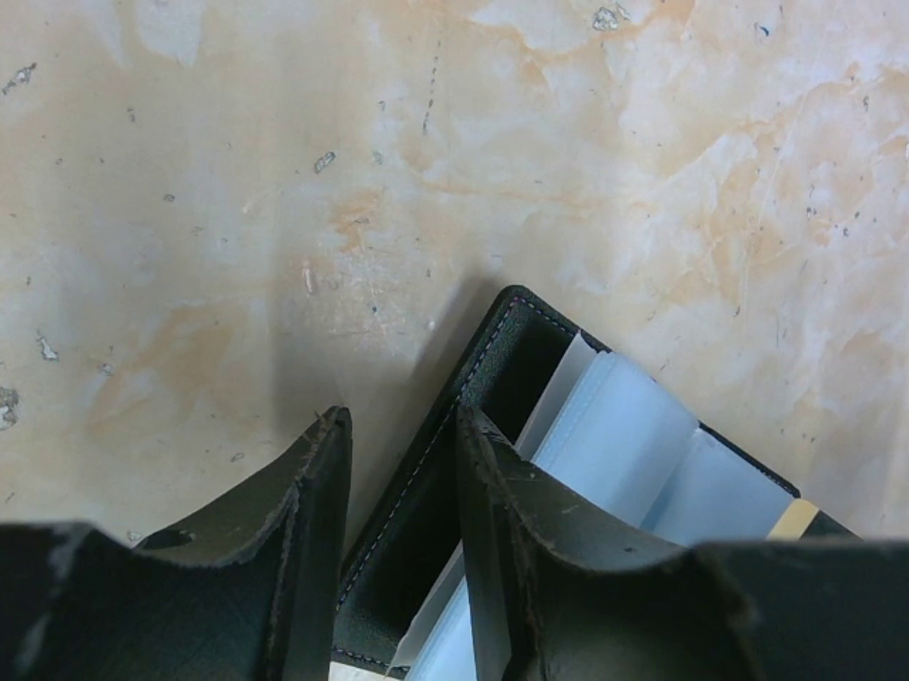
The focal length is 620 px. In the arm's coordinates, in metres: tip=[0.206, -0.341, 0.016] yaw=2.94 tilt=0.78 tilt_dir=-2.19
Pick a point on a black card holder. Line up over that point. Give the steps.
Black card holder: pixel (512, 355)
Spot straight below the gripper: (385, 409)
Offset right in the image ≈ 0.029 m
Offset up in the image ≈ 0.014 m
Image right, in the arm's axes = (cos(yaw), sin(yaw)) = (cos(2.94), sin(2.94)) = (-0.980, 0.200)
Image up, in the arm's axes = (-sin(yaw), cos(yaw)) = (-0.200, -0.980)
Move = offset right * image right + offset up * image up = 0.029 * (-0.980, 0.200) + 0.014 * (-0.200, -0.980) = (-0.031, -0.008) m
Goal = tip + move = (0.206, -0.341) + (-0.031, -0.008) = (0.175, -0.349) m
Length of the move = sqrt((-0.031)^2 + (-0.008)^2) = 0.032 m
Lined up already (within 0.02 m)? 0.032 >= 0.02, so no
